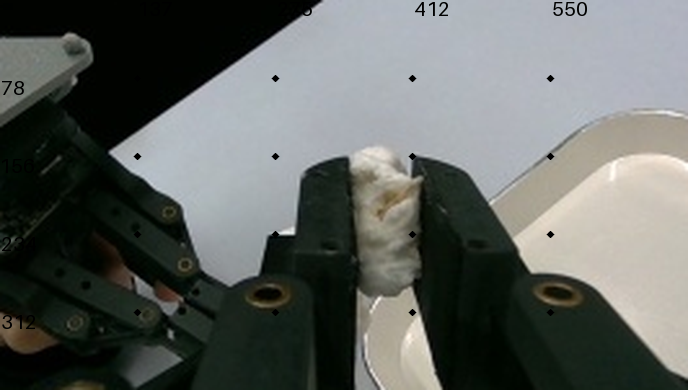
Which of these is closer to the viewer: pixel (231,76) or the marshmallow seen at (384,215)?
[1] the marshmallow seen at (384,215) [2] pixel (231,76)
[1] the marshmallow seen at (384,215)

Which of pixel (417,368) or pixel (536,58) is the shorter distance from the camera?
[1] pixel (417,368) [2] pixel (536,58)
[1] pixel (417,368)

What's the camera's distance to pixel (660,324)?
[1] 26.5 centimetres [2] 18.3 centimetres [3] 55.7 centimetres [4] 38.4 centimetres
[2] 18.3 centimetres

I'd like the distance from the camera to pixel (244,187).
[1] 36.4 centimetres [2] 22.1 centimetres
[1] 36.4 centimetres

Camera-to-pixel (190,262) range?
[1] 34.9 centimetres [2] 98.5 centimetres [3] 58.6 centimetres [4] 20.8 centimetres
[4] 20.8 centimetres

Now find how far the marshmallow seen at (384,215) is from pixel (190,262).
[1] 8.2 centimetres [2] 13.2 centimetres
[2] 13.2 centimetres

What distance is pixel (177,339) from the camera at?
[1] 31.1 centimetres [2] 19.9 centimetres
[2] 19.9 centimetres

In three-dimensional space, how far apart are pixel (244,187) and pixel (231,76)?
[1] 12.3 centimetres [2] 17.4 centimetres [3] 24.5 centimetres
[2] 17.4 centimetres

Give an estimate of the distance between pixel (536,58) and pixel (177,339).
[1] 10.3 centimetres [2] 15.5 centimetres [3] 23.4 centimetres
[3] 23.4 centimetres

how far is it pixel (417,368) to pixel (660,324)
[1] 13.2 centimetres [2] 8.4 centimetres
[2] 8.4 centimetres

